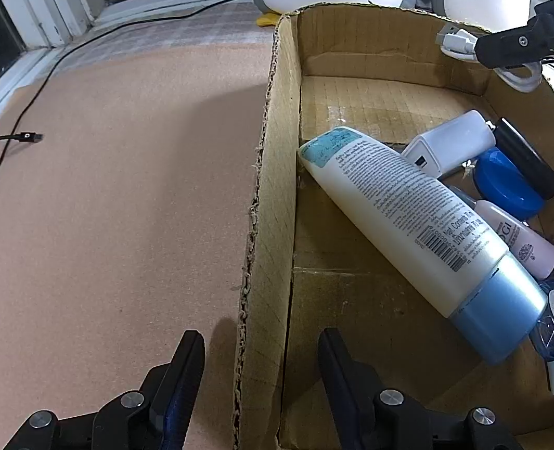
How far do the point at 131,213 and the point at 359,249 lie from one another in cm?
12.9

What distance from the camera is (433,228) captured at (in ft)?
0.389

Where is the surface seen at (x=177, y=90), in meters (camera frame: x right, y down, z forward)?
(-0.081, -0.114, 0.241)

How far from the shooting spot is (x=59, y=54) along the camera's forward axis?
36.3 centimetres

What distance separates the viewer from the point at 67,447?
0.053 meters

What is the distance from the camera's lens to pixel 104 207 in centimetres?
18.1

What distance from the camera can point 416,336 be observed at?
12.3 centimetres

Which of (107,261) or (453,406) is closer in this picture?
(453,406)

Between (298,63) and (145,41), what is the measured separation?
0.229m

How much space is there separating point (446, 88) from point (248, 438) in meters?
0.265

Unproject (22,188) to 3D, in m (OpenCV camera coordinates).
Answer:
(-0.210, -0.037, 0.204)

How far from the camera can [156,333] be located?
0.137 meters

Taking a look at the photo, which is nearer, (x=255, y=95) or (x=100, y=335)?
(x=100, y=335)

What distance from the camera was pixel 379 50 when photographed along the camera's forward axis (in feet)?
0.675

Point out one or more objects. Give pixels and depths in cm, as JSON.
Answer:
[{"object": "blue cap", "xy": [509, 184], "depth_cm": 14.3}, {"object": "open cardboard box", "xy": [268, 222], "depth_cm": 10.4}, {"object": "white charger", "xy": [450, 147], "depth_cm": 13.6}, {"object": "black tube", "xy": [528, 160], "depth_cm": 13.3}]

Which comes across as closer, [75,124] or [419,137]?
[419,137]

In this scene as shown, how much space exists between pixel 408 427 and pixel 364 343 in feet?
0.207

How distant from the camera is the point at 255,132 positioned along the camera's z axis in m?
0.202
